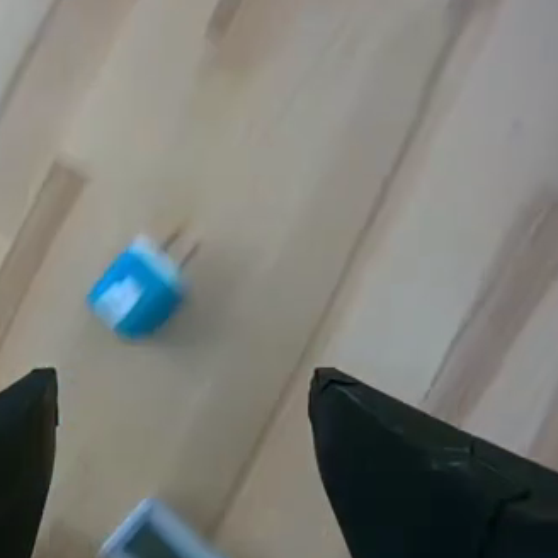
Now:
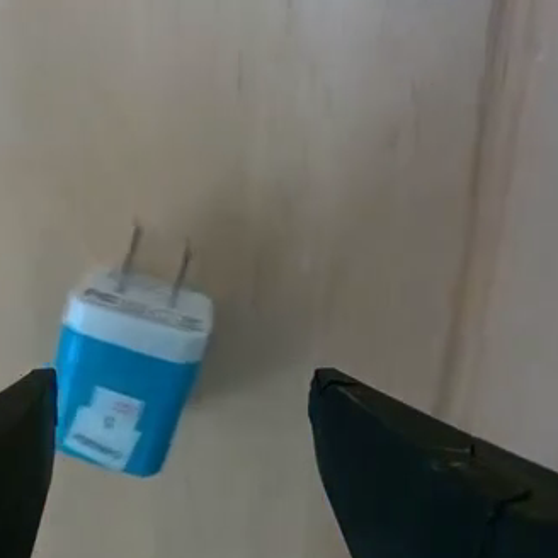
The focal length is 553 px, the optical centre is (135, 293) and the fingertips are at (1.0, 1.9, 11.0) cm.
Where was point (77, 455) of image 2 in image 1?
[95, 311]
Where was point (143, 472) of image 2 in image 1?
[122, 332]
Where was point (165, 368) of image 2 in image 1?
[160, 285]
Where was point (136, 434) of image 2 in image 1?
[131, 309]
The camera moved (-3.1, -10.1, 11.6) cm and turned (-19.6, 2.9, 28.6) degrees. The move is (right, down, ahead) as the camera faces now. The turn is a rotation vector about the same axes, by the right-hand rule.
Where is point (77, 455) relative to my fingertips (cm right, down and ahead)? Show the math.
In image 1: (95, 311)
Lens distortion: small
Without the rotation = (95, 311) rotated by (19.6, -2.9, -28.6) degrees = (31, 150)
Disparity in y = 150 - 455 = -305 px
Pixels from centre = 150 - 293 = -143 px
Depth = (focal length · move down - pixels from centre · move ahead) / disparity = (553 · (-10.1) - (-143) · 11.6) / (-305) = (-5585.3 - (-1658.8)) / (-305) = -3926.5 / (-305) = 12.9 cm
Right of the camera = (x - centre x) · depth / focal length = (77 - 135) · 12.9 / 553 = -1.4 cm
Down from the camera = (y - centre y) · depth / focal length = (455 - 293) · 12.9 / 553 = 3.8 cm
Offset = (right, down, depth) - fingertips = (-1.4, 3.8, 12.9) - (1.0, 1.9, 11.0) = (-2.4, 1.9, 1.9) cm
If I closed now, would that point be between the fingertips? no
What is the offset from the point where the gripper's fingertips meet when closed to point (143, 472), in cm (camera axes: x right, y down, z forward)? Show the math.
In image 1: (122, 332)
Lens distortion: small
Without the rotation = (122, 332) rotated by (19.6, -2.9, -28.6) degrees = (67, 156)
Disparity in y = 156 - 472 = -316 px
Pixels from centre = 156 - 293 = -137 px
Depth = (focal length · move down - pixels from centre · move ahead) / disparity = (553 · (-10.1) - (-137) · 11.6) / (-316) = (-5585.3 - (-1589.2)) / (-316) = -3996.1 / (-316) = 12.6 cm
Right of the camera = (x - centre x) · depth / focal length = (143 - 135) · 12.6 / 553 = 0.2 cm
Down from the camera = (y - centre y) · depth / focal length = (472 - 293) · 12.6 / 553 = 4.1 cm
Offset = (right, down, depth) - fingertips = (0.2, 4.1, 12.6) - (1.0, 1.9, 11.0) = (-0.8, 2.2, 1.6) cm
If I closed now, would that point be between the fingertips? no
